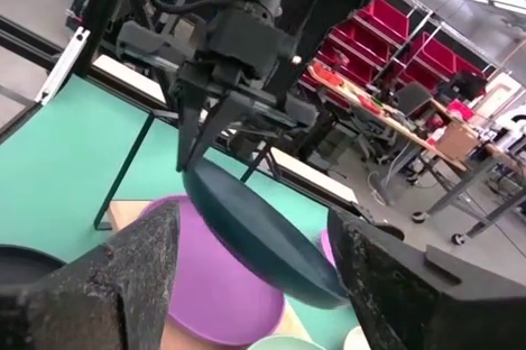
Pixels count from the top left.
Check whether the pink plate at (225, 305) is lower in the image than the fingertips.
Yes.
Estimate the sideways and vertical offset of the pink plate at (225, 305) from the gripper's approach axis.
0.001 meters right, 0.231 meters down.
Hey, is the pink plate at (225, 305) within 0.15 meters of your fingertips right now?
No.
